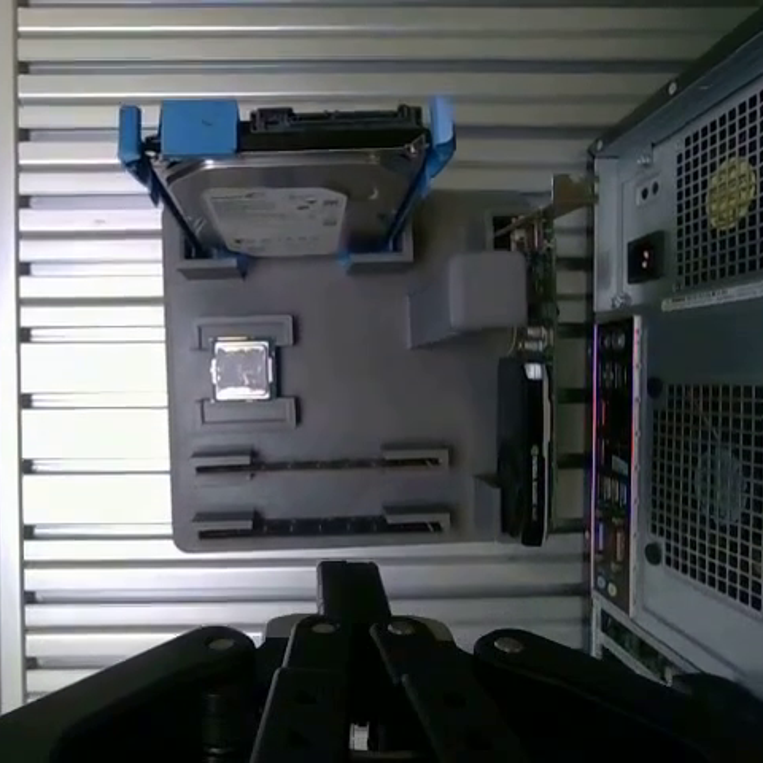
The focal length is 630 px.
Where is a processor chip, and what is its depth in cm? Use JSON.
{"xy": [242, 361], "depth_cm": 35.6}
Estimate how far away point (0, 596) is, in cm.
37.5
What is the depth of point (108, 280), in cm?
37.3
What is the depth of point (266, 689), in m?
0.105
